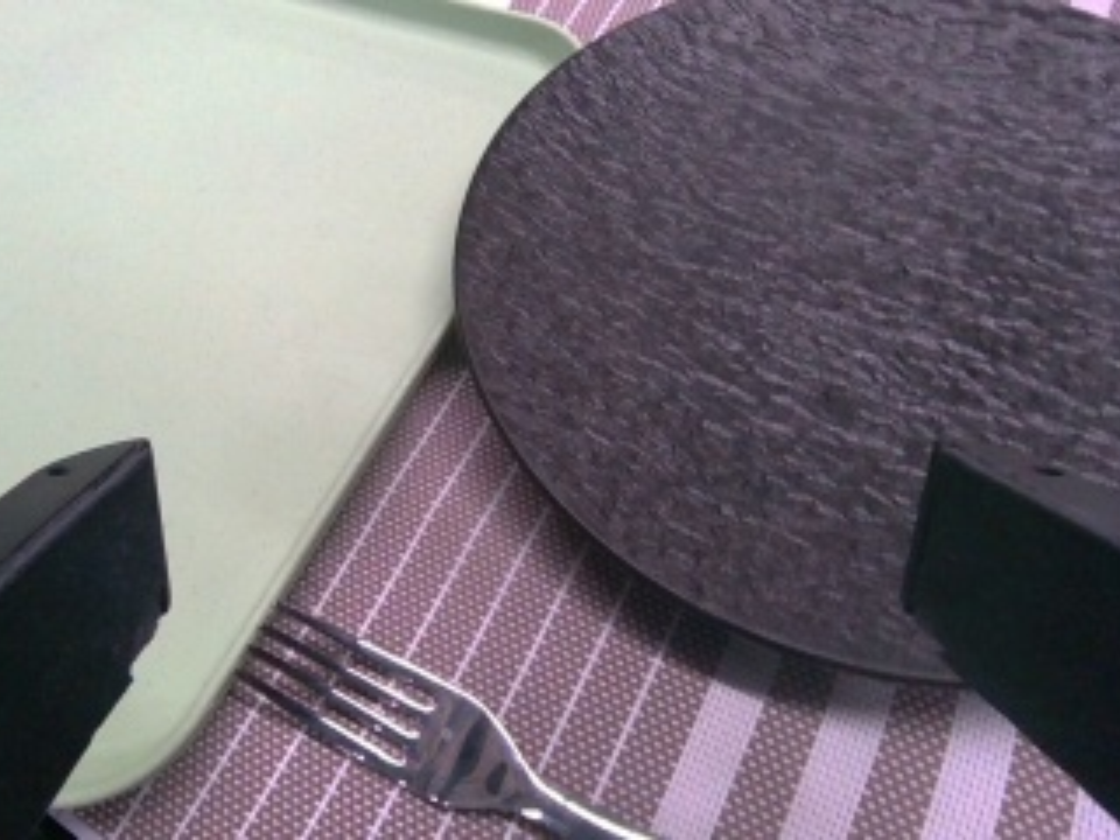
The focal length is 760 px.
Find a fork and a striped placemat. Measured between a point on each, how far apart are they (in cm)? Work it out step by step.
Fork: pixel (383, 708), depth ~ 17.5 cm
Striped placemat: pixel (722, 740), depth ~ 16.3 cm
Difference across the image ~ 7.4 cm
Depth difference = 17.5 - 16.3 = 1.2 cm
Straight-line distance = sqrt(difference across the image**2 + depth difference**2) = sqrt(7.4**2 + 1.2**2) = 7.5 cm
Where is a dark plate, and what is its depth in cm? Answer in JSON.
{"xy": [831, 243], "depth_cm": 20.4}
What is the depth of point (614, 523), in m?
0.168
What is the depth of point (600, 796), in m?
0.161
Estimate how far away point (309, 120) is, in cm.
26.4
